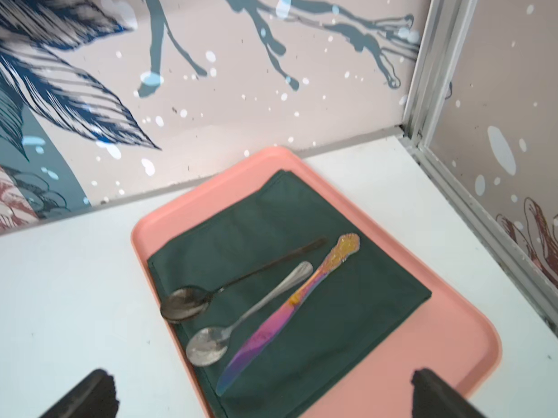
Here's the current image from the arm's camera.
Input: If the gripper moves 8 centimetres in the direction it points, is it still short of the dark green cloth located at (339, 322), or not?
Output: yes
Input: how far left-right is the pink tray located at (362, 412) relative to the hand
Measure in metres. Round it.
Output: 0.09 metres to the right
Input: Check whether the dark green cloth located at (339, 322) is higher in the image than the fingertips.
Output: yes
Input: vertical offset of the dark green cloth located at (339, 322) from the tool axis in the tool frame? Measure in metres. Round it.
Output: 0.15 metres down
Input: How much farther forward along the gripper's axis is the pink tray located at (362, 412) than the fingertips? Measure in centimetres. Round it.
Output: 11 centimetres
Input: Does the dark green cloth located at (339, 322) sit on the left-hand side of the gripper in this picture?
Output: no
